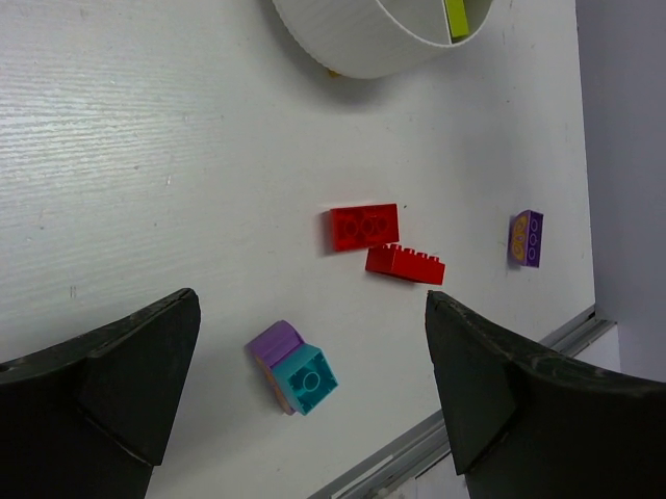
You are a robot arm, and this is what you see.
In real life, the purple lego at (528, 224) is about 61 mm long.
The purple lego at (528, 224) appears at a camera distance of 452 mm.
The distance of the lime green lego at (459, 20) from the purple lego at (528, 224) is about 262 mm.
